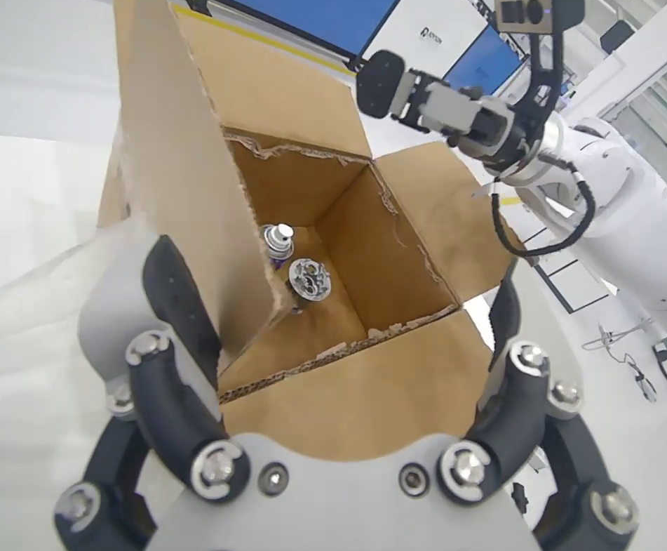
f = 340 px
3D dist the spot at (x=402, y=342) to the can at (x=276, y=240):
0.223 meters
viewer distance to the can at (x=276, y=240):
0.441 meters
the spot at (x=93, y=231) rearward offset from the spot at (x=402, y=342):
0.057 meters
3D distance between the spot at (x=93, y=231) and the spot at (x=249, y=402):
0.288 meters
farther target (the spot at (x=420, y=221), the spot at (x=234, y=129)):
The spot at (x=420, y=221)
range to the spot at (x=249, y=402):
0.199 meters
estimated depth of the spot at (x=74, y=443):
0.270 meters
